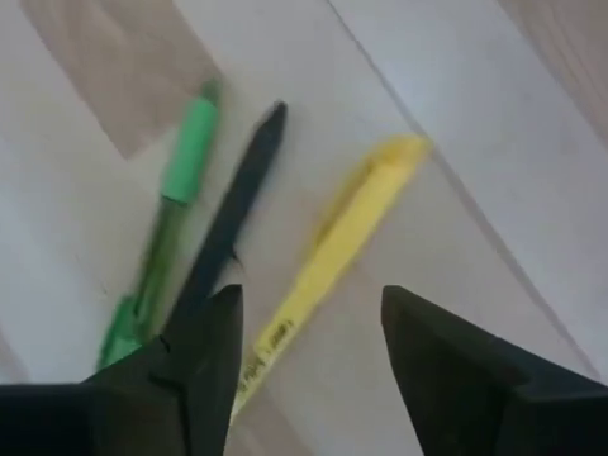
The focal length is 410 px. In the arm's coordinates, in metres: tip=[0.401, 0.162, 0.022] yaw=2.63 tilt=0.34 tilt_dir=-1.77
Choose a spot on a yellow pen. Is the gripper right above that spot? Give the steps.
Yellow pen: at (343, 247)
Going straight down, the gripper lands at: (316, 287)
Error right in the image ≈ 0.009 m
Error up in the image ≈ 0.013 m
Image right, in the arm's axes = (cos(yaw), sin(yaw)) = (cos(2.63), sin(2.63)) = (-0.872, 0.490)
Image up, in the arm's axes = (-sin(yaw), cos(yaw)) = (-0.490, -0.872)
Move = error right * image right + error up * image up = 0.009 * (-0.872, 0.490) + 0.013 * (-0.490, -0.872) = (-0.014, -0.007) m
Target = tip + move = (0.401, 0.162) + (-0.014, -0.007) = (0.387, 0.155) m
Length of the move = sqrt((-0.014)^2 + (-0.007)^2) = 0.016 m
Lined up (within 0.02 m)? 0.016 < 0.02, so yes
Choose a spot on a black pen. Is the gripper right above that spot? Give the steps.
Black pen: at (236, 208)
Going straight down, the gripper lands at: (316, 287)
Error right in the image ≈ -0.026 m
Error up in the image ≈ 0.026 m
Image right, in the arm's axes = (cos(yaw), sin(yaw)) = (cos(2.63), sin(2.63)) = (-0.872, 0.490)
Image up, in the arm's axes = (-sin(yaw), cos(yaw)) = (-0.490, -0.872)
Move = error right * image right + error up * image up = -0.026 * (-0.872, 0.490) + 0.026 * (-0.490, -0.872) = (0.010, -0.035) m
Target = tip + move = (0.401, 0.162) + (0.010, -0.035) = (0.411, 0.127) m
Length of the move = sqrt(0.010^2 + (-0.035)^2) = 0.036 m
Lined up (within 0.02 m)? 0.036 >= 0.02, so no
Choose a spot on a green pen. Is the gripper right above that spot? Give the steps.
Green pen: at (179, 190)
Going straight down, the gripper lands at: (316, 287)
Error right in the image ≈ -0.045 m
Error up in the image ≈ 0.031 m
Image right, in the arm's axes = (cos(yaw), sin(yaw)) = (cos(2.63), sin(2.63)) = (-0.872, 0.490)
Image up, in the arm's axes = (-sin(yaw), cos(yaw)) = (-0.490, -0.872)
Move = error right * image right + error up * image up = -0.045 * (-0.872, 0.490) + 0.031 * (-0.490, -0.872) = (0.024, -0.049) m
Target = tip + move = (0.401, 0.162) + (0.024, -0.049) = (0.425, 0.113) m
Length of the move = sqrt(0.024^2 + (-0.049)^2) = 0.055 m
Lined up (within 0.02 m)? 0.055 >= 0.02, so no
